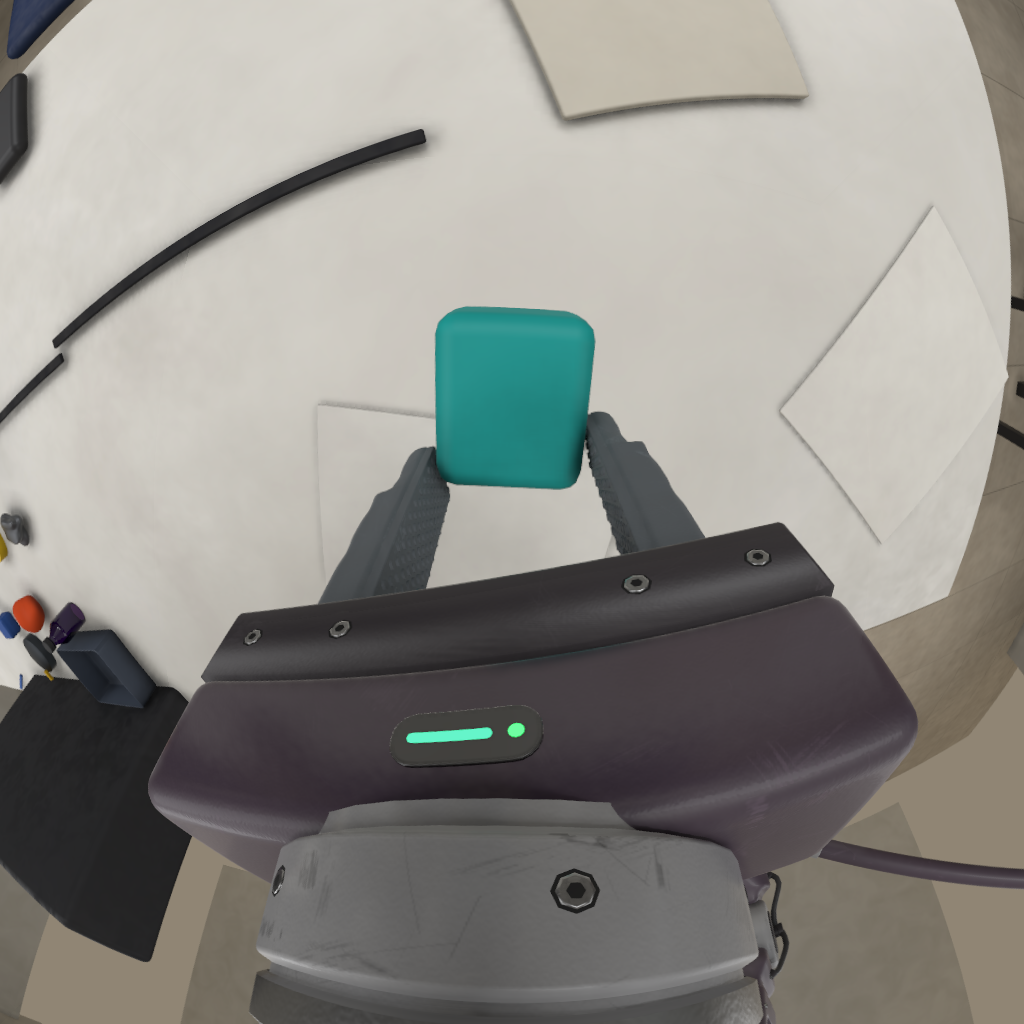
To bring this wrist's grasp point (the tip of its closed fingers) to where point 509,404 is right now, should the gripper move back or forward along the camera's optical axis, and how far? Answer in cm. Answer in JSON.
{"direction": "back", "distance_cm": 3.3}

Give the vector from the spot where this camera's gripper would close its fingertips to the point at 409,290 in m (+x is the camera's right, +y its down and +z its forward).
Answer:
(-0.080, -0.148, 0.133)

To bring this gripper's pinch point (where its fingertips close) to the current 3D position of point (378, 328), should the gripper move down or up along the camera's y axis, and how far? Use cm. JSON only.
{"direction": "up", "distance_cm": 12.3}

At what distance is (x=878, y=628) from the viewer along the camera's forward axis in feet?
5.298

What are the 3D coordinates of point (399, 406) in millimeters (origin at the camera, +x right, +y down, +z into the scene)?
(-94, -88, 365)

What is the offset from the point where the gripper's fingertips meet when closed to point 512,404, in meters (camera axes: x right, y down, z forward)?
(-0.001, -0.014, -0.033)

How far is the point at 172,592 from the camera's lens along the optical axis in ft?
1.572

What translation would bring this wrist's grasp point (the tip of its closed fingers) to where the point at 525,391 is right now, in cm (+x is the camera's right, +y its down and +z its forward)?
(0.4, -1.8, -3.5)

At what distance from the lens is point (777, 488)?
15.71 inches

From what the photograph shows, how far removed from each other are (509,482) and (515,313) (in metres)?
0.061

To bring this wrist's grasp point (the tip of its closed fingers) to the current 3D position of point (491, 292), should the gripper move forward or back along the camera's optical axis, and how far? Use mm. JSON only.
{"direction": "forward", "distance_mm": 135}

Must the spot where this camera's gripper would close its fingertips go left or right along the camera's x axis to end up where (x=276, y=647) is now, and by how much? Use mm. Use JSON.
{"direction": "left", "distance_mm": 43}

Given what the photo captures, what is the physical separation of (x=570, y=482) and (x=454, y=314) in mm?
73

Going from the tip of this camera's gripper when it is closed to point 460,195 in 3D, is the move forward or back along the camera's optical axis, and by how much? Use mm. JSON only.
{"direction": "forward", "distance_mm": 96}

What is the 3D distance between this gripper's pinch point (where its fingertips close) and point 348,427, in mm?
238

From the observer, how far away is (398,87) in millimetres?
231

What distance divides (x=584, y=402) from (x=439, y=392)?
50 millimetres

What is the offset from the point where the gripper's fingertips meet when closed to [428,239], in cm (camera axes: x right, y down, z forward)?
(-6.4, -18.2, 11.3)

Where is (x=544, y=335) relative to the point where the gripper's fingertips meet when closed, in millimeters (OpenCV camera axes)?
(10, -34, -45)

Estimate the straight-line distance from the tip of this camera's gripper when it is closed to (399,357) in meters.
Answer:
0.210
